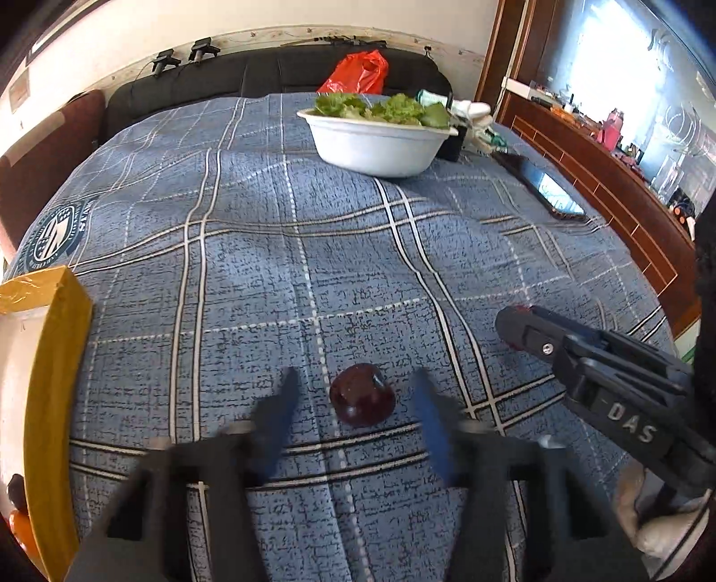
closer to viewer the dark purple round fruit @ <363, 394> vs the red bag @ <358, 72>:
The dark purple round fruit
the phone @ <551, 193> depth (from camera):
27 centimeters
